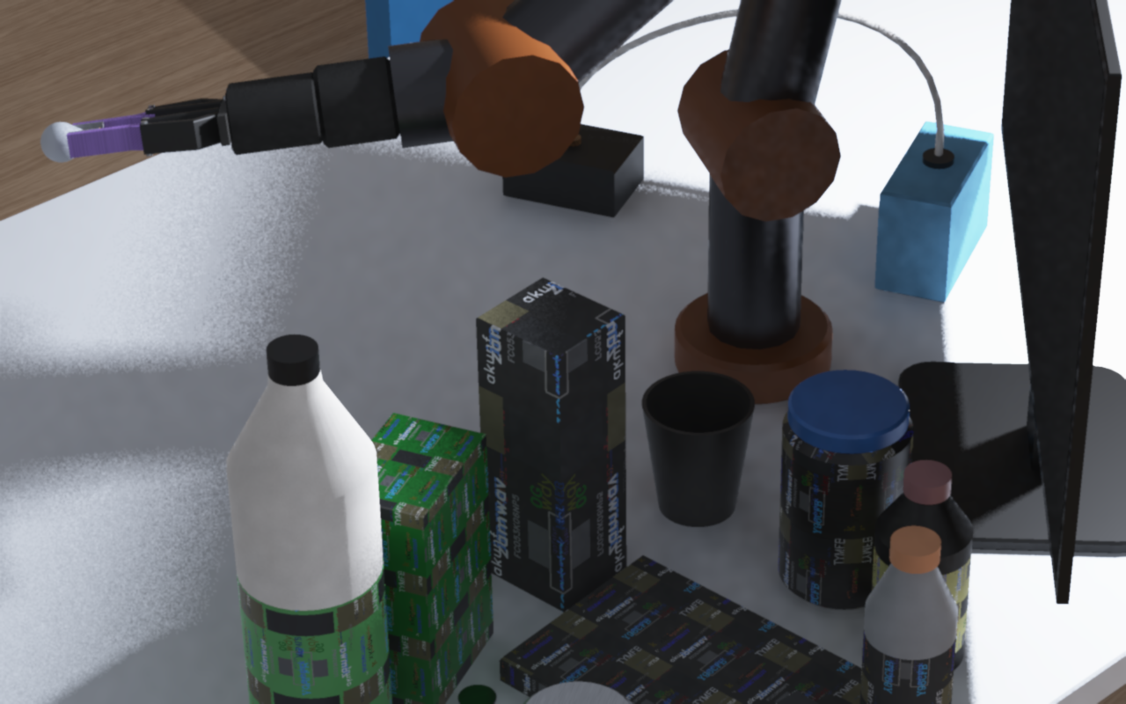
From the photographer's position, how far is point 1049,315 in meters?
1.874

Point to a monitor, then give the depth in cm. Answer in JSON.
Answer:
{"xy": [1057, 312], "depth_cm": 182.0}

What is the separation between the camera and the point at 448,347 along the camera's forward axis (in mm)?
2233

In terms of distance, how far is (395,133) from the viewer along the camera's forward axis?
6.367 feet

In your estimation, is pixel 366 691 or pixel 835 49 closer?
pixel 366 691

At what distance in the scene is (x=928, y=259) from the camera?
2.255 m

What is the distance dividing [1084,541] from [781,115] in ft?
1.181

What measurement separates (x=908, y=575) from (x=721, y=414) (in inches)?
13.16

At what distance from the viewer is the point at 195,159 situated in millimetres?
2478

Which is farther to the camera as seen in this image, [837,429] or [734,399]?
[734,399]

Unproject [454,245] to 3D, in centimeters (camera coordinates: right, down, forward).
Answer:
(-8.7, -8.5, 235.5)

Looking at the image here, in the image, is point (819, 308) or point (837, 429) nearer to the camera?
point (837, 429)

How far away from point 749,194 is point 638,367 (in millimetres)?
201

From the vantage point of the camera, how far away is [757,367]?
2.142 metres

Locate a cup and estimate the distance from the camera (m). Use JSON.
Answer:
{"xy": [698, 444], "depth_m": 1.986}

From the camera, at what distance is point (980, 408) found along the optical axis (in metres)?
2.135

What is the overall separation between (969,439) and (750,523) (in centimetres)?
18.2

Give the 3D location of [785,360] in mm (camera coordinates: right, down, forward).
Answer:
(163, 6, 2147)

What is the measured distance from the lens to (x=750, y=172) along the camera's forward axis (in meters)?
2.054
